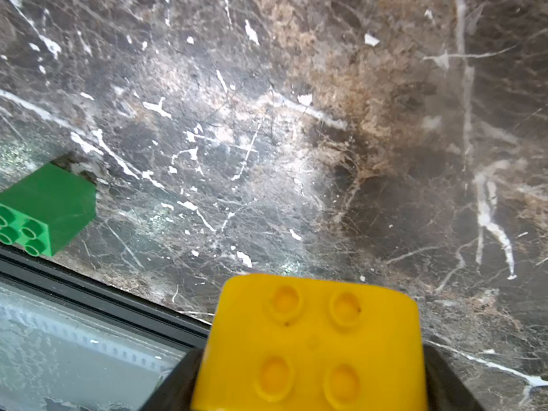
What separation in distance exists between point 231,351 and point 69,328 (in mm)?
349

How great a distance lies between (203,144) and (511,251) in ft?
0.624

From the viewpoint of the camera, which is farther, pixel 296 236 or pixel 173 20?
pixel 296 236

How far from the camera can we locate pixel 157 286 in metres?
0.274

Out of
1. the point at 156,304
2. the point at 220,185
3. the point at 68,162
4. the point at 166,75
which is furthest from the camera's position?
the point at 156,304

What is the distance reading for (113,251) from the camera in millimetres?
258

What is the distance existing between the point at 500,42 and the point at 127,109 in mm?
184

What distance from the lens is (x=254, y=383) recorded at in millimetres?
74

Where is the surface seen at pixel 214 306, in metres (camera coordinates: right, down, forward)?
(-0.050, 0.082, 0.273)

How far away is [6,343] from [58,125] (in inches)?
14.26

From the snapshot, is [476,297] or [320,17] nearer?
[320,17]

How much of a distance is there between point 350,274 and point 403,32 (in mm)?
145

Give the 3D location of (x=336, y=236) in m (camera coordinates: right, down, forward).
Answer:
(0.041, 0.018, 0.189)

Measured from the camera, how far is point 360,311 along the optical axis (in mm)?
77

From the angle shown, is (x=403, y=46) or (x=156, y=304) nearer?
(x=403, y=46)

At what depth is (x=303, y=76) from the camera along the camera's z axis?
0.137 metres

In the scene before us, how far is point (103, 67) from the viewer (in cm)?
16.3

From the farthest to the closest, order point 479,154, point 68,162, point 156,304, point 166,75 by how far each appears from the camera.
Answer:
1. point 156,304
2. point 68,162
3. point 166,75
4. point 479,154

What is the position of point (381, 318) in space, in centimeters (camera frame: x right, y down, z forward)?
(2.9, 2.8, 7.6)

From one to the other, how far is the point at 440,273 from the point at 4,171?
0.306 metres

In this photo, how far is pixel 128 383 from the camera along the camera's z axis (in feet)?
1.364

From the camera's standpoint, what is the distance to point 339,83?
13.4cm

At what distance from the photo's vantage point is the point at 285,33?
129mm
